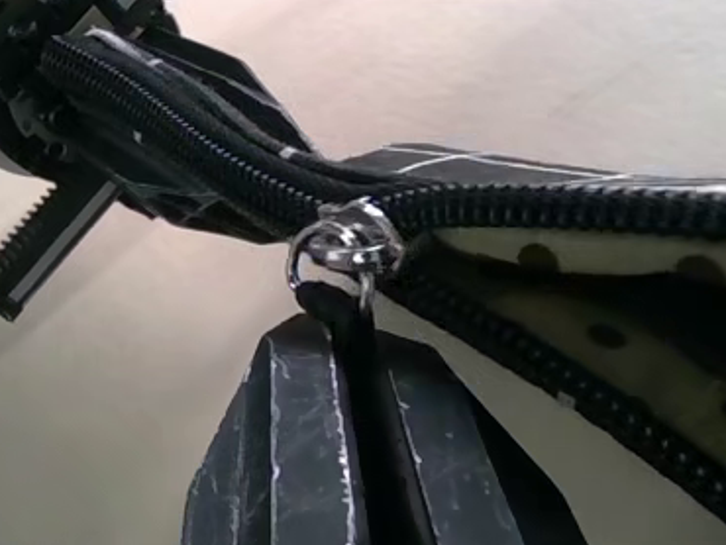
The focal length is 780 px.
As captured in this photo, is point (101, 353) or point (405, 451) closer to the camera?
point (405, 451)

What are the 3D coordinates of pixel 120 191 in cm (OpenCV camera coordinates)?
(-5.6, -1.9, 17.4)

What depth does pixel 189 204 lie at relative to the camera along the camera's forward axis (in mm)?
148

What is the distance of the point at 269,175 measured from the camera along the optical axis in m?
0.100

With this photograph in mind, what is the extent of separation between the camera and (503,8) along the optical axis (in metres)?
0.214

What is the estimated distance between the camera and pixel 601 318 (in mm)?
87

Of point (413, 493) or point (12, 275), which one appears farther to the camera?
point (12, 275)

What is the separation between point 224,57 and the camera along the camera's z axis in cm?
16.5

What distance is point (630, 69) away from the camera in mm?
184

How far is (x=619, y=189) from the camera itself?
0.255 ft

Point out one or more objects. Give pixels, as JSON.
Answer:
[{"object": "zipper pull cord", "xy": [346, 302]}]

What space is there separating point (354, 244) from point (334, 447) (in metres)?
0.030

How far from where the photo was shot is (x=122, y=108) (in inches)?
5.09

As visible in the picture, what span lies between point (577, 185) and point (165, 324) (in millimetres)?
169

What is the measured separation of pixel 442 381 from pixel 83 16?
0.124 metres

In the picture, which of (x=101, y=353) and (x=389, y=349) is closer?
(x=389, y=349)

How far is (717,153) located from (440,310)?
0.326 ft

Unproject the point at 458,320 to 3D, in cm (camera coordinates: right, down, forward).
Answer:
(1.1, 0.6, 9.2)
